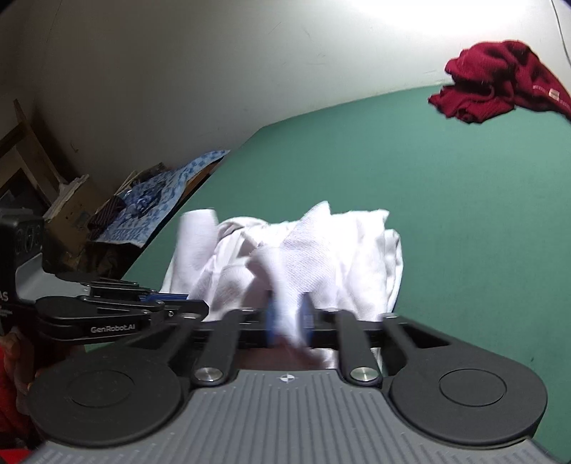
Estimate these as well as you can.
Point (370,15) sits 46.0 cm from the camera.
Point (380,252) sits 17.6 cm from the camera.
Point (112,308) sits 15.1 cm from the camera.
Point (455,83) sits 38.2 cm from the camera.
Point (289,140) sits 58.5 cm from the camera.
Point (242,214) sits 41.4 cm from the camera.
